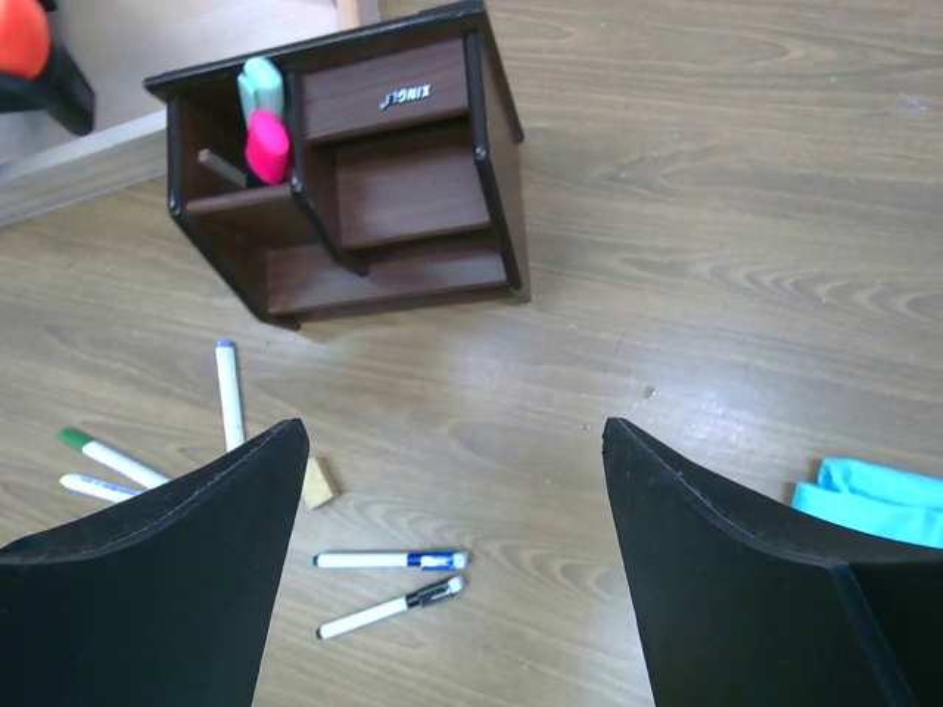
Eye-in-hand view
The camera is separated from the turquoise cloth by 32.3 centimeters.
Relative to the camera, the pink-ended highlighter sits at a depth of 29.5 centimeters.
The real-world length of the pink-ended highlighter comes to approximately 3.7 centimeters.
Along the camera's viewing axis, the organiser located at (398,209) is 34.2 centimeters out.
